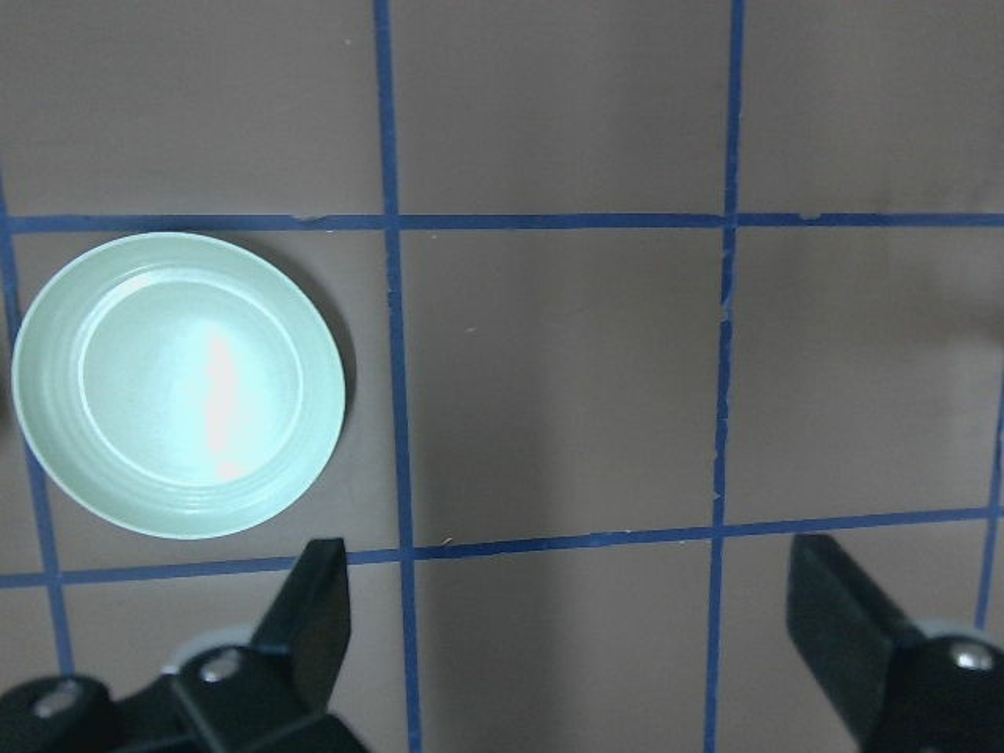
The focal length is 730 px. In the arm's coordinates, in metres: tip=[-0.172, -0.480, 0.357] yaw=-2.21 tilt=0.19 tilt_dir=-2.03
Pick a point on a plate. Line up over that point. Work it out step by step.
Plate: pixel (179, 380)
Going straight down, the gripper lands at: (445, 345)
Offset right in the picture ≈ -0.174 m
Offset up in the picture ≈ -0.015 m
Picture right, in the arm's axes = (cos(yaw), sin(yaw)) = (cos(-2.21), sin(-2.21)) = (-0.597, -0.803)
Picture up, in the arm's axes = (-sin(yaw), cos(yaw)) = (0.803, -0.597)
Move = offset right × picture right + offset up × picture up = -0.174 × (-0.597, -0.803) + (-0.015) × (0.803, -0.597) = (0.092, 0.149) m
New position = tip + move = (-0.172, -0.480) + (0.092, 0.149) = (-0.080, -0.331) m
Distance to move = √(0.092² + 0.149²) = 0.175 m
Lined up before the move (within 0.02 m)? 0.175 ≥ 0.02, so no
